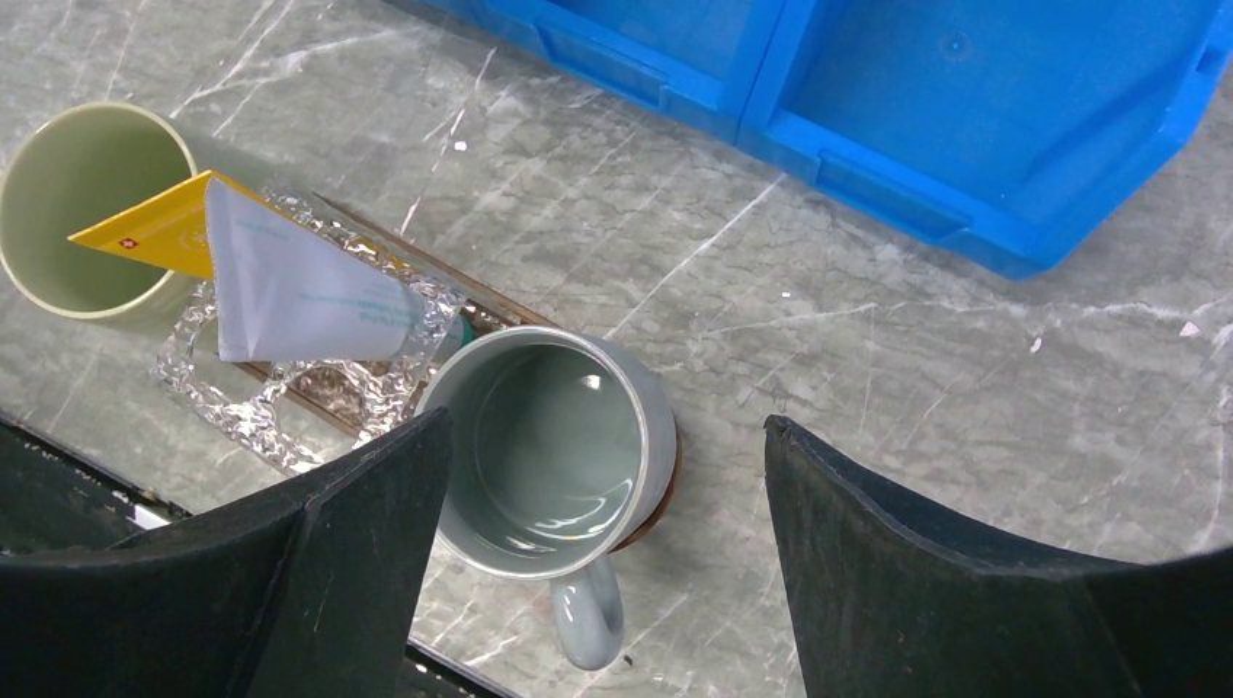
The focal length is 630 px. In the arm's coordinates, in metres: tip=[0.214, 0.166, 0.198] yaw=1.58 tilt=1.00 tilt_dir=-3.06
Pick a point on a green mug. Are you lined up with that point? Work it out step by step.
Green mug: pixel (109, 153)
Going straight down, the gripper lands at: (637, 426)
Offset right in the image ≈ -0.236 m
Offset up in the image ≈ 0.120 m
Image right, in the arm's axes = (cos(yaw), sin(yaw)) = (cos(1.58), sin(1.58)) = (-0.009, 1.000)
Image up, in the arm's axes = (-sin(yaw), cos(yaw)) = (-1.000, -0.009)
Move = offset right * image right + offset up * image up = -0.236 * (-0.009, 1.000) + 0.120 * (-1.000, -0.009) = (-0.118, -0.237) m
Goal = tip + move = (0.214, 0.166) + (-0.118, -0.237) = (0.096, -0.071) m
Distance to move = sqrt((-0.118)^2 + (-0.237)^2) = 0.265 m
Lined up (within 0.02 m)? 0.265 >= 0.02, so no
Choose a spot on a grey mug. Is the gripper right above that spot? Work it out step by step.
Grey mug: pixel (554, 400)
Going straight down, the gripper lands at: (637, 426)
Offset right in the image ≈ -0.049 m
Offset up in the image ≈ 0.012 m
Image right, in the arm's axes = (cos(yaw), sin(yaw)) = (cos(1.58), sin(1.58)) = (-0.009, 1.000)
Image up, in the arm's axes = (-sin(yaw), cos(yaw)) = (-1.000, -0.009)
Move = offset right * image right + offset up * image up = -0.049 * (-0.009, 1.000) + 0.012 * (-1.000, -0.009) = (-0.012, -0.049) m
Goal = tip + move = (0.214, 0.166) + (-0.012, -0.049) = (0.202, 0.117) m
Distance to move = sqrt((-0.012)^2 + (-0.049)^2) = 0.050 m
Lined up (within 0.02 m)? 0.050 >= 0.02, so no
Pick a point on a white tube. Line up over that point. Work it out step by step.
White tube: pixel (310, 306)
Going straight down, the gripper lands at: (637, 426)
Offset right in the image ≈ -0.095 m
Offset up in the image ≈ 0.036 m
Image right, in the arm's axes = (cos(yaw), sin(yaw)) = (cos(1.58), sin(1.58)) = (-0.009, 1.000)
Image up, in the arm's axes = (-sin(yaw), cos(yaw)) = (-1.000, -0.009)
Move = offset right * image right + offset up * image up = -0.095 * (-0.009, 1.000) + 0.036 * (-1.000, -0.009) = (-0.035, -0.095) m
Goal = tip + move = (0.214, 0.166) + (-0.035, -0.095) = (0.179, 0.071) m
Distance to move = sqrt((-0.035)^2 + (-0.095)^2) = 0.101 m
Lined up already (within 0.02 m)? 0.101 >= 0.02, so no
